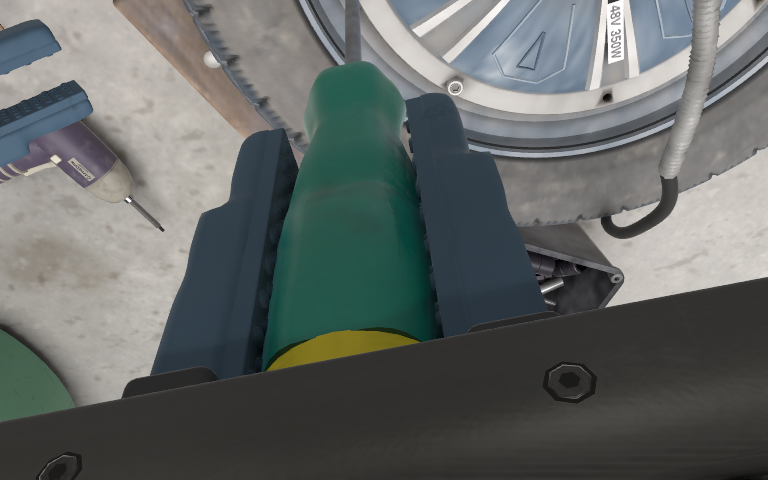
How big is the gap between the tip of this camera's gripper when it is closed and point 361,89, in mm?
15

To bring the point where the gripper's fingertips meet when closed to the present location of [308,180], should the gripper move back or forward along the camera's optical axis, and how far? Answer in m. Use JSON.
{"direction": "back", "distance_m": 0.032}

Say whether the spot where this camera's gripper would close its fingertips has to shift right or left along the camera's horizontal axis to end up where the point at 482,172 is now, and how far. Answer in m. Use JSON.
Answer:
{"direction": "right", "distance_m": 0.024}

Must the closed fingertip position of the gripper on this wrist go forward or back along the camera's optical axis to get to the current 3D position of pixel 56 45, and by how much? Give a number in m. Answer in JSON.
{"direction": "forward", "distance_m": 0.096}

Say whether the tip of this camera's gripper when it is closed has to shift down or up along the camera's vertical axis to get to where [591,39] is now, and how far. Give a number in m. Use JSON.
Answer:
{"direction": "up", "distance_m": 0.075}

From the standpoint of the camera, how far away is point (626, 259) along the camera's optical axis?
87.8cm

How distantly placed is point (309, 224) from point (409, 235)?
0.016 metres

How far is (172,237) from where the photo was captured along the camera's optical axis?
81.9cm

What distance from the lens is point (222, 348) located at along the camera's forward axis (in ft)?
0.302

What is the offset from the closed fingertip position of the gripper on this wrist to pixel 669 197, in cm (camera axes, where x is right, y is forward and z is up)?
(12.6, 12.0, -0.3)

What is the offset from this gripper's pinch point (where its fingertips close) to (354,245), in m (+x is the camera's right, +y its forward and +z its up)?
(0.002, -0.052, -0.022)

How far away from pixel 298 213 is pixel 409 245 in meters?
0.021

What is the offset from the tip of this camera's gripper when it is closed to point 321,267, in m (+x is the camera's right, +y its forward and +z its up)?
(-0.002, -0.055, -0.025)

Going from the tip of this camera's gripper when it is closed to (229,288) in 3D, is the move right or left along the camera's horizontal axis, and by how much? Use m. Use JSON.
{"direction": "left", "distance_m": 0.017}

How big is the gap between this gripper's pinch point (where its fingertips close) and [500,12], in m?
0.182

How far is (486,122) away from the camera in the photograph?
0.360m

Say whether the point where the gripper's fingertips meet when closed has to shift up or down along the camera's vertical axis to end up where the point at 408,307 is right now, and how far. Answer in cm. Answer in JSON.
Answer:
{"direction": "down", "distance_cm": 3.0}

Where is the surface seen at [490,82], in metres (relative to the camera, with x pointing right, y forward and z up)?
(0.055, 0.334, 0.081)

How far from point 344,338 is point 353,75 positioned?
0.090 meters

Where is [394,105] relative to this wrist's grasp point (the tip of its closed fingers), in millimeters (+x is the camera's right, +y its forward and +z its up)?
(9, 7, 12)
